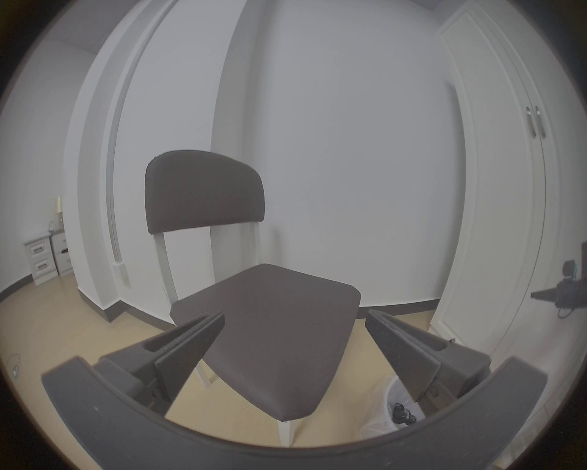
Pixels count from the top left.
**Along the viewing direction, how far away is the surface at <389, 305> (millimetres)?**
843mm

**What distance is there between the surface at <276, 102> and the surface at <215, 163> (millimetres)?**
525mm

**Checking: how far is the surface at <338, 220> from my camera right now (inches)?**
29.4in

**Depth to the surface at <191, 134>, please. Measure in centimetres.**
41.8cm

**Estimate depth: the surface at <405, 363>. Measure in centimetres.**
4.9cm

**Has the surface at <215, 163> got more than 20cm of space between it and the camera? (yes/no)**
Yes

